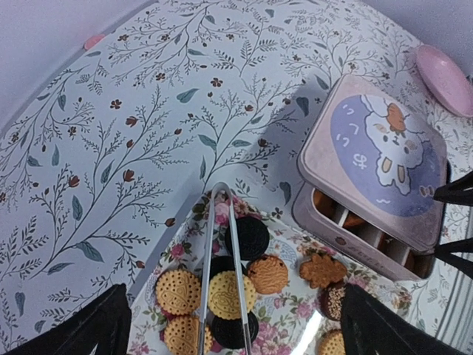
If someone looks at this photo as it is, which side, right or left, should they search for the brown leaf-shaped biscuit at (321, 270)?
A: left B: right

B

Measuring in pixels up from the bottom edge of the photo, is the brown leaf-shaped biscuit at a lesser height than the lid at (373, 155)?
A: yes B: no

A

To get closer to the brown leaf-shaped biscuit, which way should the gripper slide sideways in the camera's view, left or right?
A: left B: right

B

